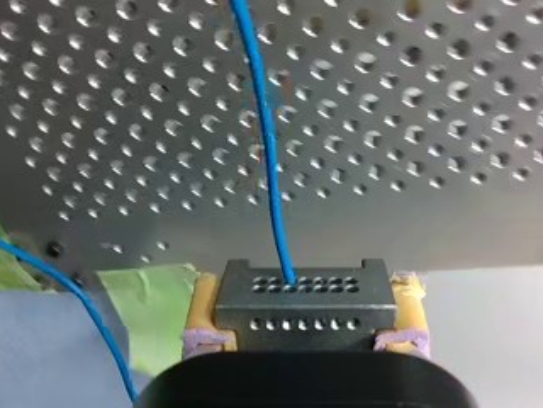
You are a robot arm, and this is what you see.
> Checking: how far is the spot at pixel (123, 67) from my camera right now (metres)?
0.252 metres
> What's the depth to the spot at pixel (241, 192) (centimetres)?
28.7 centimetres
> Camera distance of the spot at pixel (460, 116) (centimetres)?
23.7 centimetres
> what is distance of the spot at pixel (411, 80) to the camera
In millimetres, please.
231 millimetres
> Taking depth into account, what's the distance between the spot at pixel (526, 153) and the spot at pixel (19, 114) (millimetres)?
260 millimetres
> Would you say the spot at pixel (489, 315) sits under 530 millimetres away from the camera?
Yes
